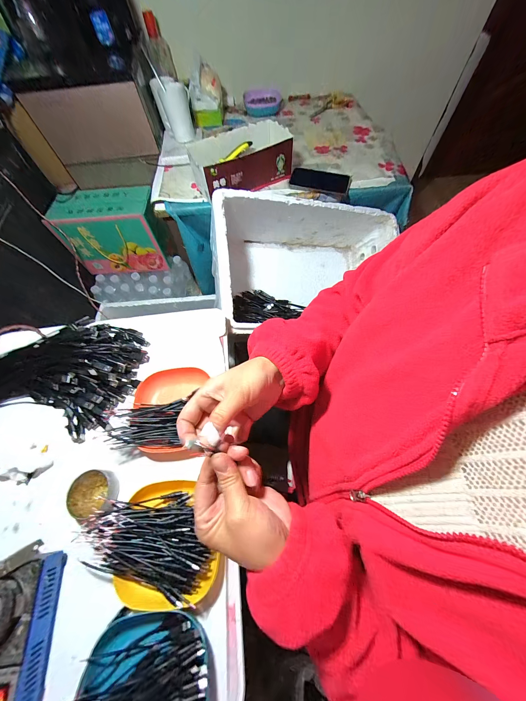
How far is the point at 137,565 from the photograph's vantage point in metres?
0.311

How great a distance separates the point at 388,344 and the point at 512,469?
119mm

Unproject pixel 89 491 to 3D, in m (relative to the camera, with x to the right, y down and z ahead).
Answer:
(-0.269, 0.218, 0.371)

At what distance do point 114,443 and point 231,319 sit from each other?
0.314 meters

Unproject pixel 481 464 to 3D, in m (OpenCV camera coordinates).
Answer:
(0.152, 0.079, 0.166)

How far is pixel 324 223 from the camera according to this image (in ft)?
2.274

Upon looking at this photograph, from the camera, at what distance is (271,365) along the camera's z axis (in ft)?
0.922

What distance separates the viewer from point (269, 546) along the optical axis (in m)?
0.204

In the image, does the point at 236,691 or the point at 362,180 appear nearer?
the point at 236,691

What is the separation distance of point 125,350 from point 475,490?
1.669 ft

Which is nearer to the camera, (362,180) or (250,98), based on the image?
(362,180)

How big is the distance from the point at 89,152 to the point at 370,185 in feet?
2.846

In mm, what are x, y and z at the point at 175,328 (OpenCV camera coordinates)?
(-187, -46, 509)

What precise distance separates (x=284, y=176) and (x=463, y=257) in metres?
0.648

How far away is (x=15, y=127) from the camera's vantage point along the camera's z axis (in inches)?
26.93

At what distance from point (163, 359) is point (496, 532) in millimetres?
485

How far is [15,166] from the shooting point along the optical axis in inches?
26.67

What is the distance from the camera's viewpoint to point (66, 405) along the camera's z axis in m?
0.433

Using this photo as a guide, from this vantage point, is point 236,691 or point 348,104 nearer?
point 236,691

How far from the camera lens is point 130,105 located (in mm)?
652

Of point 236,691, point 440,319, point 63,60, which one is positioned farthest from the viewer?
point 63,60

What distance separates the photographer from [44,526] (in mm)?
363

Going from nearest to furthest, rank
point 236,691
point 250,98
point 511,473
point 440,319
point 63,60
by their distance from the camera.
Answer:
point 511,473, point 440,319, point 236,691, point 63,60, point 250,98
